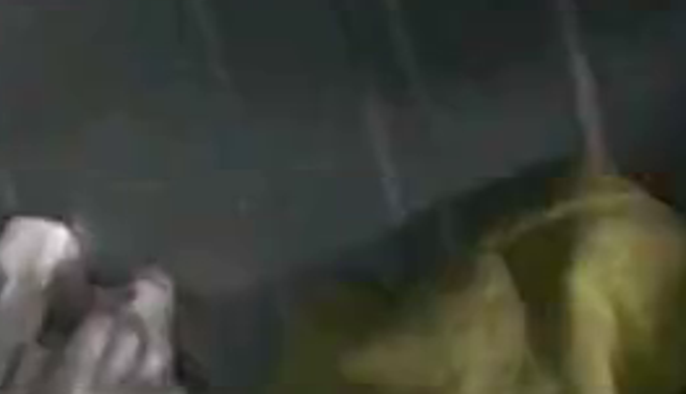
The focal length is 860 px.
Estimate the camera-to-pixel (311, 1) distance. ~225 millimeters
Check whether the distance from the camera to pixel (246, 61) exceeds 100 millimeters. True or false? true
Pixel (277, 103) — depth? ~239 millimeters
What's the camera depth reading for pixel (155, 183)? ~262 millimeters
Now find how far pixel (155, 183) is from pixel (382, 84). ~79 millimeters
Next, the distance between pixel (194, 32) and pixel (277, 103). ~30 millimeters
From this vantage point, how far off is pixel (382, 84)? ~225 millimeters
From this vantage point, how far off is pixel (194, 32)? ~242 millimeters
